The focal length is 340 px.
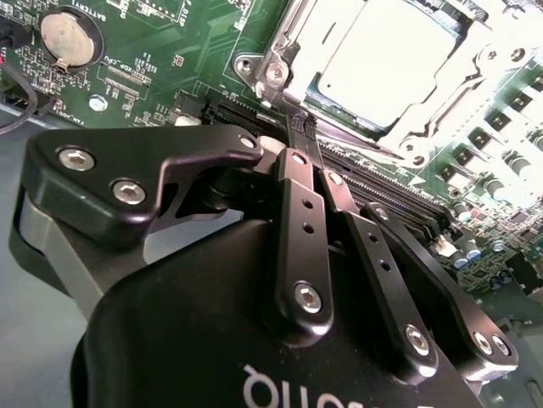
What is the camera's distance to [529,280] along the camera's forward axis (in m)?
0.191

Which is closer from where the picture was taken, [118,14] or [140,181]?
[140,181]

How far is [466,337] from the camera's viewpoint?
3.48 inches

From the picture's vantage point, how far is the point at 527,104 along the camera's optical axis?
140 millimetres

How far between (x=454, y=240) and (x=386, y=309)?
0.387 ft

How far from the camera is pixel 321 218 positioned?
9.7 centimetres

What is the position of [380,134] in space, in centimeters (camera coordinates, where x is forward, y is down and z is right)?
(15.3, -3.1, 5.0)

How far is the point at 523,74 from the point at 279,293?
0.144 m

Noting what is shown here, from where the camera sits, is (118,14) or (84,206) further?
(118,14)

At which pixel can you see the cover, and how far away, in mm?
[450, 89], 137 mm

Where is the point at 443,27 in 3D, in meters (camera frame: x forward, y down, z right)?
(0.122, -0.064, 0.064)

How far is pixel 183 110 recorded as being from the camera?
13.4cm

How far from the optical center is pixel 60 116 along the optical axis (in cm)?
15.7

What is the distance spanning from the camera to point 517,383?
0.166 metres

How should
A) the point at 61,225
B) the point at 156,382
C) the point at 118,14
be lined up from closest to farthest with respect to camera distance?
the point at 156,382
the point at 61,225
the point at 118,14

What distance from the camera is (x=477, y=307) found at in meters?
0.103

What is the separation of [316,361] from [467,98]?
130 millimetres

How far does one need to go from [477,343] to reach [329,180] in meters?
0.070
